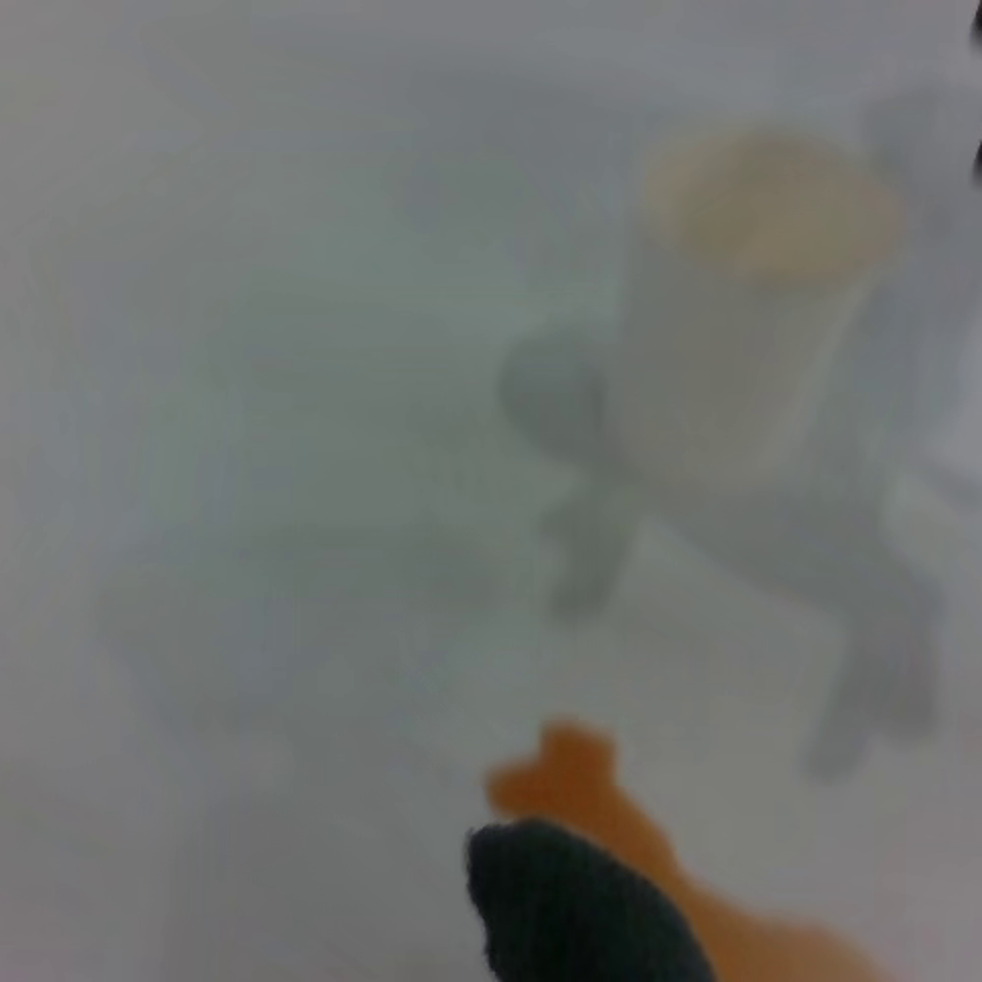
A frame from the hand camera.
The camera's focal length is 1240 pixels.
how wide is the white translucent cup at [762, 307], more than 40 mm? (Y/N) Y
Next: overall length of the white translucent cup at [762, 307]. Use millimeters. About 102 mm
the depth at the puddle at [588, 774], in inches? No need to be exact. About 12 in
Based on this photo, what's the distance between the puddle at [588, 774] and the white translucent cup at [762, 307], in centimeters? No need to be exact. About 12 cm
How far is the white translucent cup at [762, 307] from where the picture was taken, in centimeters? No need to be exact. About 30 cm
